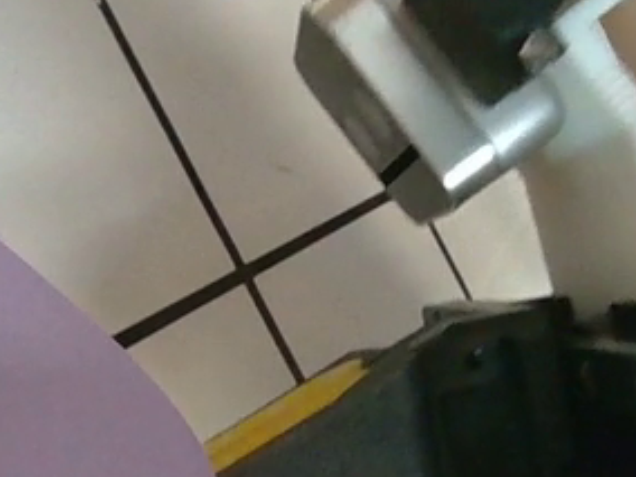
Please report the distance between the lens and the point at (77, 276). Report lengths in centimeters.
Answer: Close to 18.5 cm.
How far back from the lens is the point at (155, 77), in centimeters?
Answer: 23.0 cm.
what's the gap in depth from the point at (621, 276) to the point at (350, 164)
Report lengths in centimeters.
Answer: Roughly 13.8 cm.
